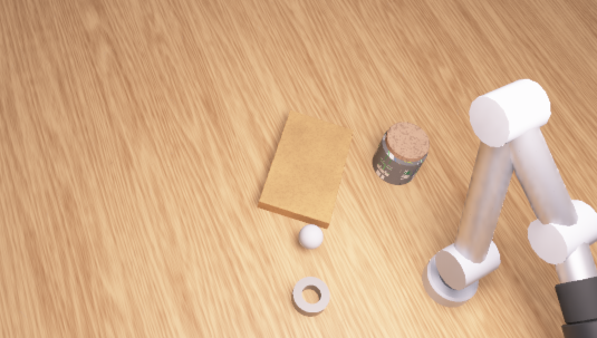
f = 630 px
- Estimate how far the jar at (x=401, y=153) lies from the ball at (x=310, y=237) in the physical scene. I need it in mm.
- roughly 222 mm
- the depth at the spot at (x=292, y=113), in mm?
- roughly 1212 mm
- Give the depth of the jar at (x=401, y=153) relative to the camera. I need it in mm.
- roughly 1116 mm
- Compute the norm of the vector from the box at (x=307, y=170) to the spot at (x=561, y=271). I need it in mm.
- roughly 461 mm
